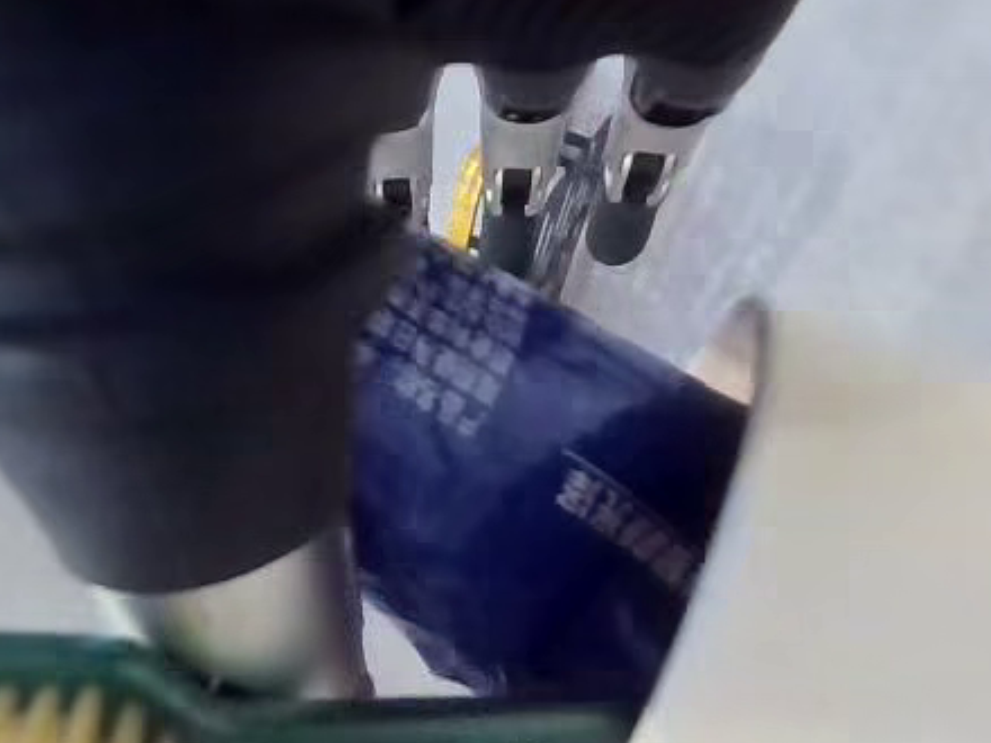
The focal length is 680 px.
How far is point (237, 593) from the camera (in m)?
0.07
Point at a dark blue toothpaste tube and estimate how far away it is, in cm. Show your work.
Pixel: (534, 469)
Opposite edges: (428, 668), (598, 327)
Size in pixels = √((598 - 428)² + (668 - 327)²) = 381 px
Real size ≈ 5.6 cm
Depth = focal length × real size / size in pixels = 680 × 5.6 / 381 = 10.0 cm
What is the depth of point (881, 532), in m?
0.07
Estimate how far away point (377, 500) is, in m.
0.10
